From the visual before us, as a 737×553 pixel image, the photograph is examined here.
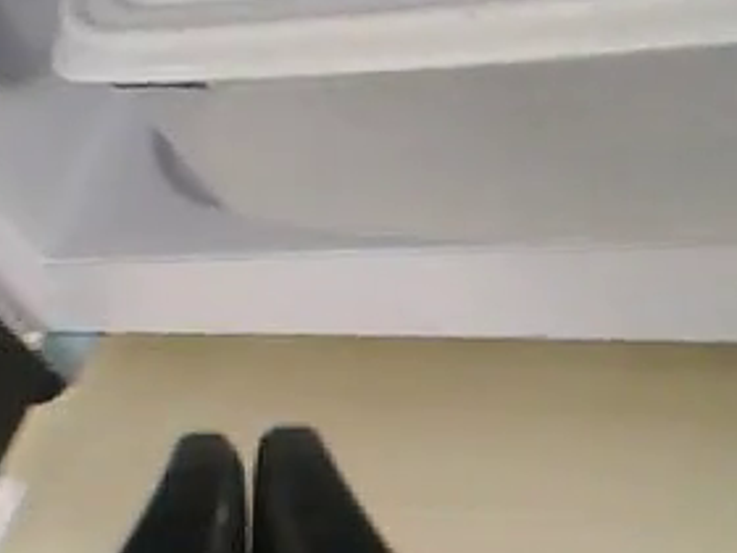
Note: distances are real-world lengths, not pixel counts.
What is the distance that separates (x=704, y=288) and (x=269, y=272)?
92mm

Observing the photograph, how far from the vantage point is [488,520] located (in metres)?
0.28

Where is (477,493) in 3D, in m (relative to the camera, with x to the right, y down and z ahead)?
(0.023, 0.046, 0.285)

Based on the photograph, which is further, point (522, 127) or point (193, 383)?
point (193, 383)

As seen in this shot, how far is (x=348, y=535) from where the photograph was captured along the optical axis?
0.318 ft

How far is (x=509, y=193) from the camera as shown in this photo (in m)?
0.27

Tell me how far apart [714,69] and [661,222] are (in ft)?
0.10

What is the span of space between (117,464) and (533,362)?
0.11 m

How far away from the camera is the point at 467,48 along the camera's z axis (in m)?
0.19

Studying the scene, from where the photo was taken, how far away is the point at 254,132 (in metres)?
0.30

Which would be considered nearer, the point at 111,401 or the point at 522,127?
the point at 522,127

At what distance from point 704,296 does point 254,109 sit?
0.11 metres

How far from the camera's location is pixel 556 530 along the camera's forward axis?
272 mm

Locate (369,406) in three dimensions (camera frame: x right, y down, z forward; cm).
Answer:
(0.0, 3.1, 31.2)

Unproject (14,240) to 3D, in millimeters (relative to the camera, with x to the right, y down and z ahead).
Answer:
(-84, -8, 304)

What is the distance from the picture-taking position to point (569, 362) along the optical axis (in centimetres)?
29.5

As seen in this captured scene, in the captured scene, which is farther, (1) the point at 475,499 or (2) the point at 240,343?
(2) the point at 240,343

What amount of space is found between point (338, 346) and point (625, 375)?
0.244 feet

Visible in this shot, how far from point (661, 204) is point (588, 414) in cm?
5.6

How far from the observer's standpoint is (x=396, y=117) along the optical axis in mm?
282

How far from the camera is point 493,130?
0.27 meters
